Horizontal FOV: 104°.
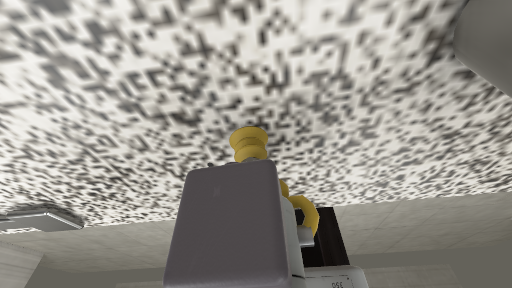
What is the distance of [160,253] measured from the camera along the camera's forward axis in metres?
3.663

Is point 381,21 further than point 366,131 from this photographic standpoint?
No

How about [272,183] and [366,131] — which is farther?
[366,131]

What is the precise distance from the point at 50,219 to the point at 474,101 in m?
0.339

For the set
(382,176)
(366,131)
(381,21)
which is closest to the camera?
(381,21)

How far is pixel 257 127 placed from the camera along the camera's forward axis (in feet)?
0.399

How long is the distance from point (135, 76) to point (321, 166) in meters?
0.133

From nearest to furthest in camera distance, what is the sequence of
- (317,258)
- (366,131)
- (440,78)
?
(440,78), (366,131), (317,258)

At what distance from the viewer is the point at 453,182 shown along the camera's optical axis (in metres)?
0.181

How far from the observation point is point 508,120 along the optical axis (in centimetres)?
12.5

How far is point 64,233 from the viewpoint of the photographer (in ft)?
9.053

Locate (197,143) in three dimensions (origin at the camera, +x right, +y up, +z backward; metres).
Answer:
(-0.038, 0.000, -0.132)

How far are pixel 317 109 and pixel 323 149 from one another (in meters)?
0.038

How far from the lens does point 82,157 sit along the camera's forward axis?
5.48 inches

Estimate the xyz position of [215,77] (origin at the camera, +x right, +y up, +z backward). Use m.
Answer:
(-0.019, 0.032, -0.097)

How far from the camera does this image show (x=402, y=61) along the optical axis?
9.4 cm

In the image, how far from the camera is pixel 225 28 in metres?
0.081

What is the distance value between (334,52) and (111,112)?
4.66 inches

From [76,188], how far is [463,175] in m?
0.328

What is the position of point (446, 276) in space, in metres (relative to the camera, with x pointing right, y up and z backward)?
(4.783, -3.327, -5.074)

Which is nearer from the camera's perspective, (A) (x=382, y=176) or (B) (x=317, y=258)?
(A) (x=382, y=176)

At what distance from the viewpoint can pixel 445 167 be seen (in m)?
0.162

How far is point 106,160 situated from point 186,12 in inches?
4.72
